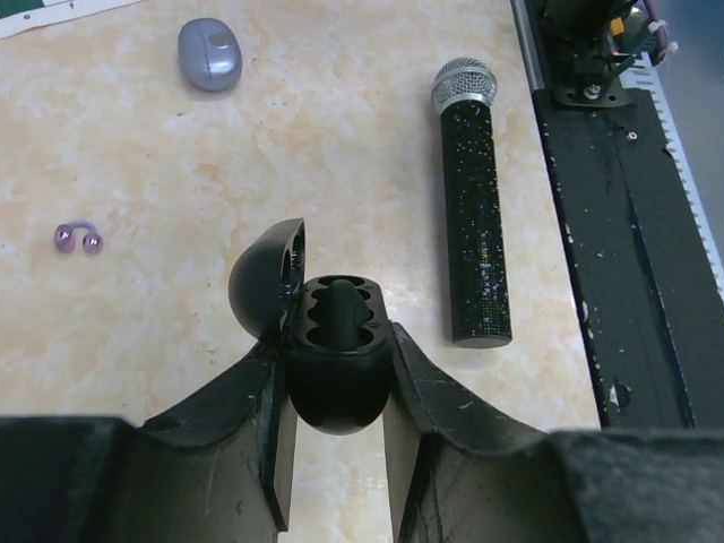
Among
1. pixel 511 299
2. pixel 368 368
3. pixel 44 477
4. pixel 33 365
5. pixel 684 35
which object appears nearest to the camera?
pixel 44 477

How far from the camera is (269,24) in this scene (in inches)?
16.92

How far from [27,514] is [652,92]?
56.0cm

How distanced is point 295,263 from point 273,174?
252mm

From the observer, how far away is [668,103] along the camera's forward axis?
467mm

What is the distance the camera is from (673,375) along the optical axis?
0.36 m

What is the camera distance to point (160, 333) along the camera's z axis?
1.033 ft

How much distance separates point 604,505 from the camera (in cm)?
3.2

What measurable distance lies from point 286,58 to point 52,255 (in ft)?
0.81

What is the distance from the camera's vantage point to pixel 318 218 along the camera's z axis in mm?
366

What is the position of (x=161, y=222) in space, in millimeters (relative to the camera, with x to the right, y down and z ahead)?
(-144, -35, 344)

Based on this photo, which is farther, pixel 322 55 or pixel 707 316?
pixel 322 55

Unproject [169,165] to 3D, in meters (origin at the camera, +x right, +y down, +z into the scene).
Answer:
(-0.146, -0.080, 0.361)

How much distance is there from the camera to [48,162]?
346 millimetres

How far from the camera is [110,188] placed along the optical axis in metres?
0.35

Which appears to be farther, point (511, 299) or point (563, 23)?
point (563, 23)

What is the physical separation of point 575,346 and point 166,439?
35.2 centimetres

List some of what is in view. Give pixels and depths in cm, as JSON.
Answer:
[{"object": "microphone", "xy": [473, 215], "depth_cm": 34.7}, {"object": "charging case", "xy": [337, 390], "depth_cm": 9.9}]
